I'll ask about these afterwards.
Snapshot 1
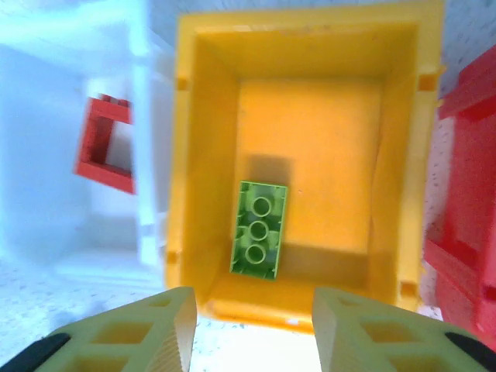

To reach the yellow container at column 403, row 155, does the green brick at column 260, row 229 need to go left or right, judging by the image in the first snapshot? right
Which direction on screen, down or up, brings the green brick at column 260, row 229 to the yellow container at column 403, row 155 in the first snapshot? up
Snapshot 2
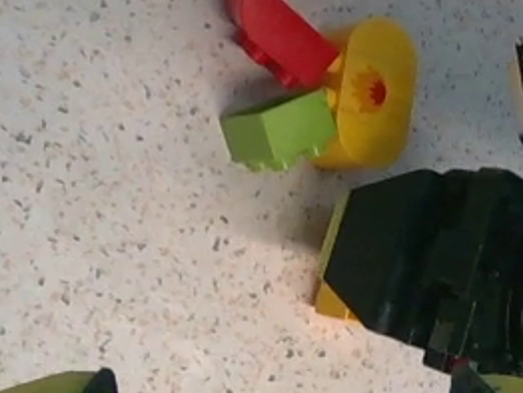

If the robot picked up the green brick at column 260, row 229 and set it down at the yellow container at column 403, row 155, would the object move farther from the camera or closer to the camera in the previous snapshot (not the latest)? closer
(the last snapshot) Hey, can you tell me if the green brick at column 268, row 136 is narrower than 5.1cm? yes
